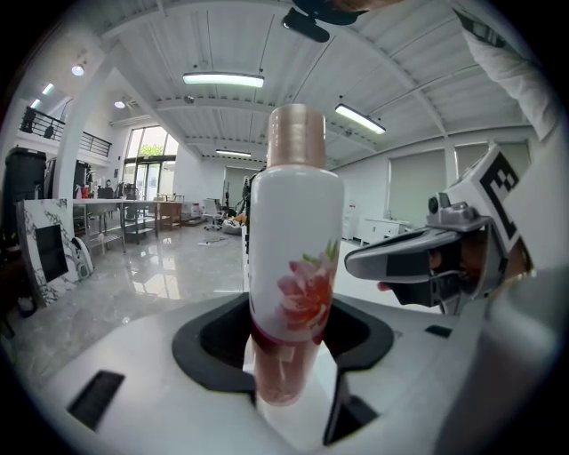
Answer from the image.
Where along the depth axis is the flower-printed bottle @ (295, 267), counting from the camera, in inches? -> That's 2.2 inches.
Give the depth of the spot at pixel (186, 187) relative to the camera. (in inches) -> About 198.2 inches from the camera.
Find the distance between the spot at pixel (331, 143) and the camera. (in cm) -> It's about 383.7 centimeters away.
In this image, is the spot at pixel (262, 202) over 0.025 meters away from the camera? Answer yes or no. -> yes
